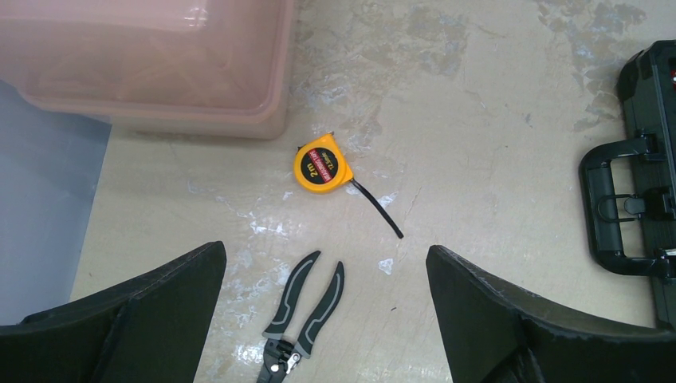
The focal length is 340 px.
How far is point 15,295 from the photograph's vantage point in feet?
1.119

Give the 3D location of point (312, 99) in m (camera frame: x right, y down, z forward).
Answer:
(-0.035, -0.109, 0.401)

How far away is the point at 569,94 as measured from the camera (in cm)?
39.8

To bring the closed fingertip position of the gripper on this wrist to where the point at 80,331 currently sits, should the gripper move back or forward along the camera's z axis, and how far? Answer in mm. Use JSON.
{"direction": "back", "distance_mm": 83}

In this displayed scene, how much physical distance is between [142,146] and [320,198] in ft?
0.710

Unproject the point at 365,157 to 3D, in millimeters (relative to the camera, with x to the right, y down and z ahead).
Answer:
(26, -40, 392)

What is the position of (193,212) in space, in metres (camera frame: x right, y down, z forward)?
(-0.168, 0.022, 0.387)

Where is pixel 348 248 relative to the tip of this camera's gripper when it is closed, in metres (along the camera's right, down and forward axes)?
(0.014, 0.037, 0.232)

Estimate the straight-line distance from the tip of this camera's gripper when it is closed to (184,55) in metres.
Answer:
0.153

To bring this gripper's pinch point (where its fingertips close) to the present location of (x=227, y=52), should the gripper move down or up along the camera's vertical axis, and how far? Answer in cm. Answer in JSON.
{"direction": "up", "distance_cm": 11.3}

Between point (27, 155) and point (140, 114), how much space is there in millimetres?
154

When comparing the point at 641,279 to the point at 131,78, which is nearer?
the point at 131,78

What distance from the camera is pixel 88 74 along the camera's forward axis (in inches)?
9.37

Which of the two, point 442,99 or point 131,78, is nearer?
point 131,78

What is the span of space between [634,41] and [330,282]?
455 mm

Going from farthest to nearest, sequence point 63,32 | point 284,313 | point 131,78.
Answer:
1. point 284,313
2. point 131,78
3. point 63,32

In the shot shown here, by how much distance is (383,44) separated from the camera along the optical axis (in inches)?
16.06

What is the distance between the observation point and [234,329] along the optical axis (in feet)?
1.217

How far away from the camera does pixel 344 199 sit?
0.386 metres

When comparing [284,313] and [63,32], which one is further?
[284,313]

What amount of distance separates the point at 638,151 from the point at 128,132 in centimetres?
55.5

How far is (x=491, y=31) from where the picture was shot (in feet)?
1.341

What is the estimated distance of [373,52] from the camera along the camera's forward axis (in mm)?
407

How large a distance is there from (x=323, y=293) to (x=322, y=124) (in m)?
0.189

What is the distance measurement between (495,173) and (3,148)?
49.3cm

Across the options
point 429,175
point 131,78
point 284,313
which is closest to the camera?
point 131,78

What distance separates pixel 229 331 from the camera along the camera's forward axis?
37.1 cm
